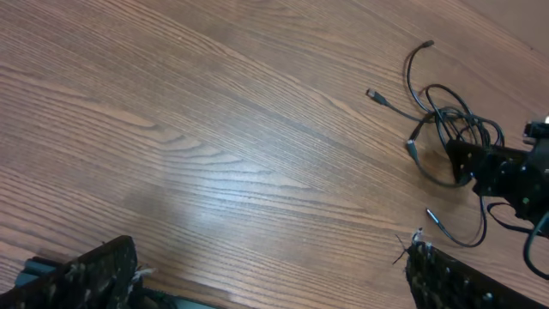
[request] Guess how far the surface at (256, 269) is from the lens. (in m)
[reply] 0.408 metres
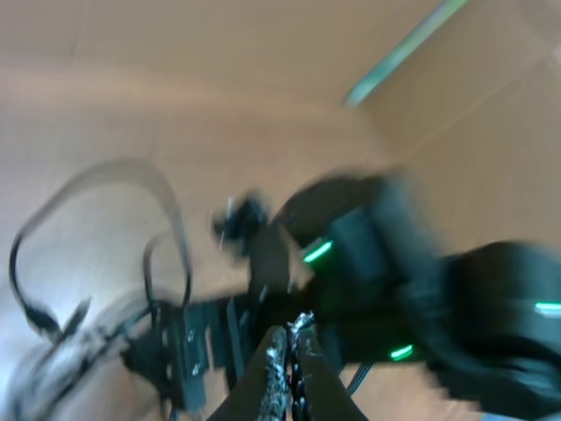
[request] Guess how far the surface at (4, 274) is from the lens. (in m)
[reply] 0.417 metres
